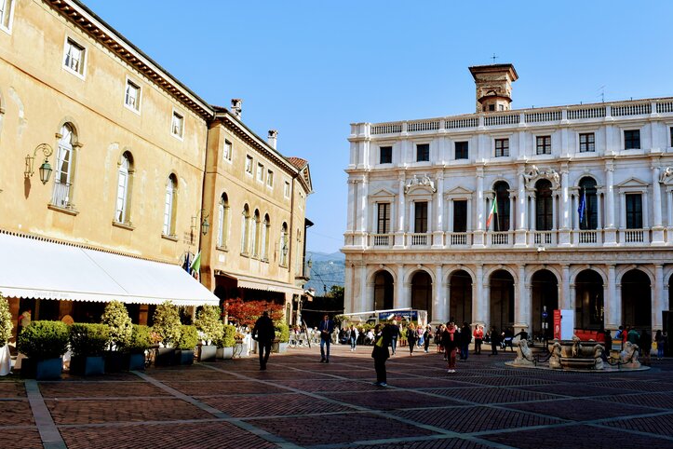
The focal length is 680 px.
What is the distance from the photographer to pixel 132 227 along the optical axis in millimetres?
24008

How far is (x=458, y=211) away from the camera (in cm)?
4887

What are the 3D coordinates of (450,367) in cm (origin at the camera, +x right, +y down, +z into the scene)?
(394, 489, 2335)

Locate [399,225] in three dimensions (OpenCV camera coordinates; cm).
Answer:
(466, 9, 4966)

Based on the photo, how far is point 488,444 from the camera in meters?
9.96

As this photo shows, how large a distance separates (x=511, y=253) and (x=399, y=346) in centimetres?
1122

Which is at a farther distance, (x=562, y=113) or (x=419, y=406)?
(x=562, y=113)

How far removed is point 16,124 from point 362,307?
34.0 m

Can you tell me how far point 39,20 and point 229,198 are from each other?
1311cm

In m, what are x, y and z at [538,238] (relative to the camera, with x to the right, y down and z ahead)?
(13.80, 0.99, 45.73)

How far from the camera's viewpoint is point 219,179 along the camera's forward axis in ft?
98.3

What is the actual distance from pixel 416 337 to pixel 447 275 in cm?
906

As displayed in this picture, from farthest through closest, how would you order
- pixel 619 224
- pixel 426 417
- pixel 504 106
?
pixel 504 106
pixel 619 224
pixel 426 417

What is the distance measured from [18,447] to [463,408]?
8298mm

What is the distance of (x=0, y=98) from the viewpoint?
17.6 m

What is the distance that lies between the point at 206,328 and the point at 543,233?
28.6 m

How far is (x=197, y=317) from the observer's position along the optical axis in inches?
966

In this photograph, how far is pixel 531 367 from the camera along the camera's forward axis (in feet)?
86.0

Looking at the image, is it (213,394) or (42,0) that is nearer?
(213,394)

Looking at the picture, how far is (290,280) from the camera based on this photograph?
4213 cm

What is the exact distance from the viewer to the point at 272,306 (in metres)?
32.2

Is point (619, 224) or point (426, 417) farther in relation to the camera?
point (619, 224)

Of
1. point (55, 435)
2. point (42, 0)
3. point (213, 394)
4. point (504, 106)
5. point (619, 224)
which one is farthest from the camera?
point (504, 106)
